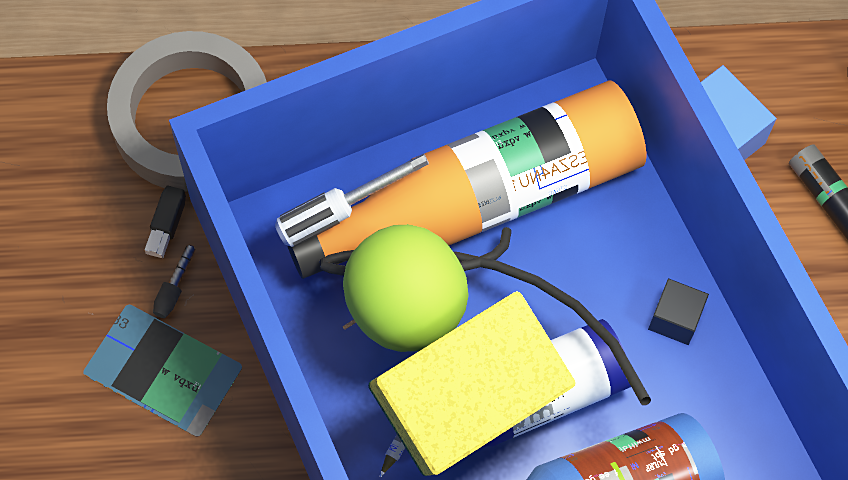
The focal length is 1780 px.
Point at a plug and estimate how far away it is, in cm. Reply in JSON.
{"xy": [165, 220], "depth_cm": 114.2}
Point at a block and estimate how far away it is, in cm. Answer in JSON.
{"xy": [678, 311], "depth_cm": 110.7}
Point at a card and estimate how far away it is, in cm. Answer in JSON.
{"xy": [163, 370], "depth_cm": 111.8}
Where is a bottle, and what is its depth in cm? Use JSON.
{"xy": [498, 174], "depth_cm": 110.6}
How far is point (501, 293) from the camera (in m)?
1.139
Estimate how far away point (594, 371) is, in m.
1.075
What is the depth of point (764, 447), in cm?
110.3
